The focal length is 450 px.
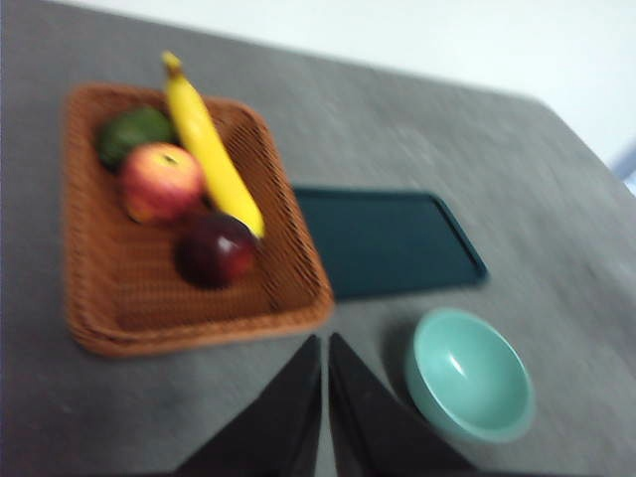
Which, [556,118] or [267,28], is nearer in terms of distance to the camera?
[267,28]

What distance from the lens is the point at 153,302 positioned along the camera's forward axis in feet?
1.232

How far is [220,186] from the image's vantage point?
0.431m

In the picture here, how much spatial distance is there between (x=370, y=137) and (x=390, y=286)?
0.948ft

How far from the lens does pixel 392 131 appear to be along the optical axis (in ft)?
2.431

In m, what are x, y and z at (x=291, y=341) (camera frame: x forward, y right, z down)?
(0.413, -0.031, 0.094)

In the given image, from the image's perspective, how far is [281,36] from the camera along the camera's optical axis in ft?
2.525

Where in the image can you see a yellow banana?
(208, 150)

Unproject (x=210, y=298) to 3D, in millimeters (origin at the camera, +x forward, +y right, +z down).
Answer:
(400, -102, 53)

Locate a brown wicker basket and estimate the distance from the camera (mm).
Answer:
[93, 289], 318 mm

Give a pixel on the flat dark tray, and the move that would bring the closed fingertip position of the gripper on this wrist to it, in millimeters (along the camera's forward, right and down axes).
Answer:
[382,239], offset (428, 68, -29)

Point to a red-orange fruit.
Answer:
(160, 181)

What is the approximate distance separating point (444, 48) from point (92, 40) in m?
0.643

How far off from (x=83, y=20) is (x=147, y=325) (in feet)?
1.532

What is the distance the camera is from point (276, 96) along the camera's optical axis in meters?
0.669

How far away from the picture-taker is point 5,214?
0.382m

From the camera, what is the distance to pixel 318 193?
1.825 feet

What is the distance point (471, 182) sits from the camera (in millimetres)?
736

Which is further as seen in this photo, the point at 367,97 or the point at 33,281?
the point at 367,97

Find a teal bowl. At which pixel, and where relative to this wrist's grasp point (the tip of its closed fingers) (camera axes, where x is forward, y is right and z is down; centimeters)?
(469, 389), offset (33.2, 14.4, 12.1)

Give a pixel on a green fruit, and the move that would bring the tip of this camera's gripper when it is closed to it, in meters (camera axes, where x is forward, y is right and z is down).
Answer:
(133, 129), offset (0.295, -0.178, -0.131)

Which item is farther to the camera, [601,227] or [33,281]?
[601,227]

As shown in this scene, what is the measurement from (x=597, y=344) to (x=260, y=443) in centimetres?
64.5
